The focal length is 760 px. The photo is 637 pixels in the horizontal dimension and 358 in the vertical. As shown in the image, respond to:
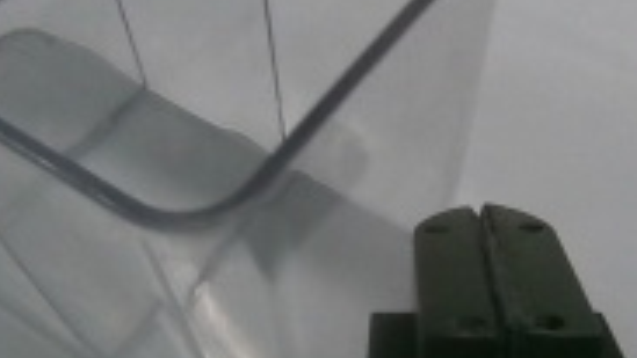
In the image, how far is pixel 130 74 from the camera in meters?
0.196

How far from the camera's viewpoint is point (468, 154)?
0.571 feet

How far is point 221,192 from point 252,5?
62 millimetres

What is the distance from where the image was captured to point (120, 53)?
200 millimetres

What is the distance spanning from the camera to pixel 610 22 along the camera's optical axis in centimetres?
19.7

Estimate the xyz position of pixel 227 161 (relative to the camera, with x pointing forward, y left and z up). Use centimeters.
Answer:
(17.8, 2.0, 0.4)

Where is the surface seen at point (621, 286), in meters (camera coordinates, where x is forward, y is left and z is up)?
(0.152, -0.064, -0.023)

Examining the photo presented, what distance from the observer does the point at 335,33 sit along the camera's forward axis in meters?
0.201

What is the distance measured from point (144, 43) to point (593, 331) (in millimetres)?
155

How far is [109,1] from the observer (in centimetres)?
21.2

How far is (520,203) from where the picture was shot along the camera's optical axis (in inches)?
6.53

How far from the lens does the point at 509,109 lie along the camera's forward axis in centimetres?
18.2

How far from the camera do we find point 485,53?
19.0 centimetres

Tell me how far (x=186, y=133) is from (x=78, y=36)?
45 mm

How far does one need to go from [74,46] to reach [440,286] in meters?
0.146

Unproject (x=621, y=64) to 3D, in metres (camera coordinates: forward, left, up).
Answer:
(0.188, -0.078, 0.030)
